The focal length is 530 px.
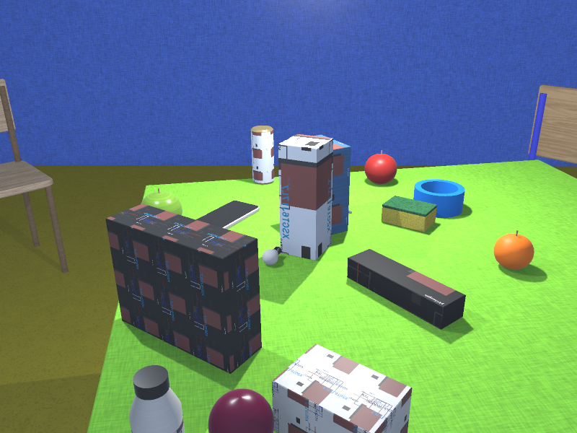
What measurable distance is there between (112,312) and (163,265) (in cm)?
165.7

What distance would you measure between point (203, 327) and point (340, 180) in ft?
1.423

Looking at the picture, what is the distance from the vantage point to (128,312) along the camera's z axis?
2.416 feet

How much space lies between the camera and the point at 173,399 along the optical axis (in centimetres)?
46.9

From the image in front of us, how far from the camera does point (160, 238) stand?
2.090 feet

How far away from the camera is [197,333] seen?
659mm

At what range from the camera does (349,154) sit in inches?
37.98

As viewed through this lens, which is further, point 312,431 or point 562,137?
point 562,137

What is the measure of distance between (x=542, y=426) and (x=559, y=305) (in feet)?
0.870

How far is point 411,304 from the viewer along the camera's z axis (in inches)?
29.87

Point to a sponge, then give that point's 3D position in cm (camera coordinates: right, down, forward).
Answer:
(409,213), at (23.4, -0.5, 101.9)

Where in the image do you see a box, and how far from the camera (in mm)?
(407, 288), 758 mm

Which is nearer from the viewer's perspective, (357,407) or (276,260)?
(357,407)

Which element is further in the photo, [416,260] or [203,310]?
[416,260]

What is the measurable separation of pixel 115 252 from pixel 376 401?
393mm

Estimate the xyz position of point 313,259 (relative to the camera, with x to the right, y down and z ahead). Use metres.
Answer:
(0.043, 0.075, 0.916)

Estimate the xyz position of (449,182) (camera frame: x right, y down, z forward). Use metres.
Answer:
(0.346, -0.072, 1.130)

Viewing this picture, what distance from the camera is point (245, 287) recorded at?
2.076ft

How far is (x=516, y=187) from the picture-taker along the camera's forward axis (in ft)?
4.048
